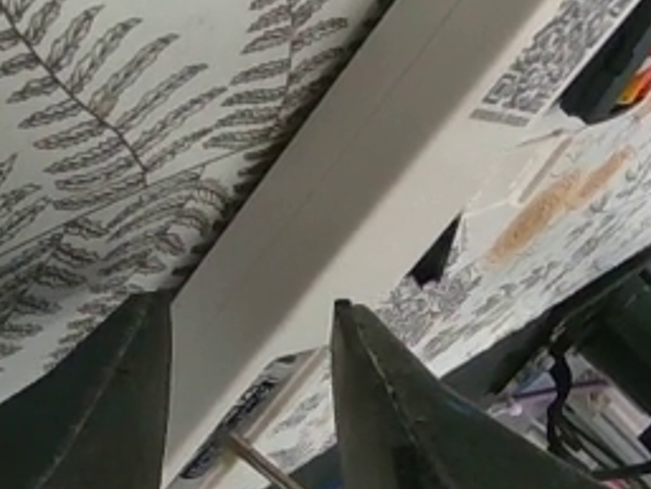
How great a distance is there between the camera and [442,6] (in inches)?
5.70

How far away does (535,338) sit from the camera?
0.554 m

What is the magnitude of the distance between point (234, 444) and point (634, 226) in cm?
35.1

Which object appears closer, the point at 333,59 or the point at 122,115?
the point at 122,115

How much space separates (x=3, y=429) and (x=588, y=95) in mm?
185

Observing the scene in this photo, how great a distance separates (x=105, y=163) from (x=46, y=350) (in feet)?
0.137

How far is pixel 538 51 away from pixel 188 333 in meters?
0.073

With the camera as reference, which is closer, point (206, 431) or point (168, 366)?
point (168, 366)

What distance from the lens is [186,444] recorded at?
174 mm

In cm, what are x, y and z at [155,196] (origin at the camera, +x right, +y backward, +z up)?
(-2.5, -14.5, 0.7)

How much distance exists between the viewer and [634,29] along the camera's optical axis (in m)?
0.227

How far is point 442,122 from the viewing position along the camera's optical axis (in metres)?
0.146

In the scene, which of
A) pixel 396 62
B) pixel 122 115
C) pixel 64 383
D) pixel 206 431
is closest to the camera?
pixel 64 383

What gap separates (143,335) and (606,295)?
0.494 m

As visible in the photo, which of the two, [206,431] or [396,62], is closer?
[396,62]

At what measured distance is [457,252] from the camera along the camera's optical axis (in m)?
0.292

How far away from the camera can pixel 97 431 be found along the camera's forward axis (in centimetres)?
9.3

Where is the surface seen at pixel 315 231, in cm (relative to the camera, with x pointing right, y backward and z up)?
(-0.2, -15.6, 0.2)

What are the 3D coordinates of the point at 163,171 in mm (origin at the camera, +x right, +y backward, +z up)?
(-23, -141, 11)

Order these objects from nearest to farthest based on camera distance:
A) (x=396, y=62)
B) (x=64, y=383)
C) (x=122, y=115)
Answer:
(x=64, y=383) < (x=122, y=115) < (x=396, y=62)

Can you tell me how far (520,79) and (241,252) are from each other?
2.03 inches

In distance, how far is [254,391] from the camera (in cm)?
17.9

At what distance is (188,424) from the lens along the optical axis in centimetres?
17.1
